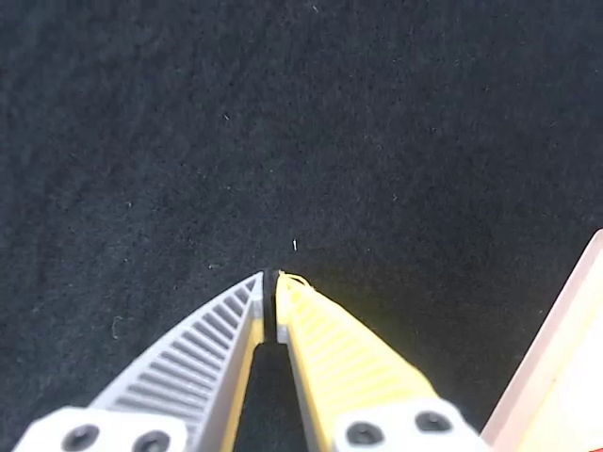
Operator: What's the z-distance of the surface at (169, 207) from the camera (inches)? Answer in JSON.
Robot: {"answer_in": 6.3}
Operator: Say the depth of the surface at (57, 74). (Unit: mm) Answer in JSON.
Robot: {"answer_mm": 160}
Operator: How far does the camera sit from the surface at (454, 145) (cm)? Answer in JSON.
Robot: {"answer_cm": 18.3}
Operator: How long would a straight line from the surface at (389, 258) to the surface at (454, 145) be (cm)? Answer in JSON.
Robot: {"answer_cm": 5.7}
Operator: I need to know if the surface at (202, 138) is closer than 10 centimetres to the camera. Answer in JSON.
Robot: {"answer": false}
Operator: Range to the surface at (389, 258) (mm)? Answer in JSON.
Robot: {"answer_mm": 173}
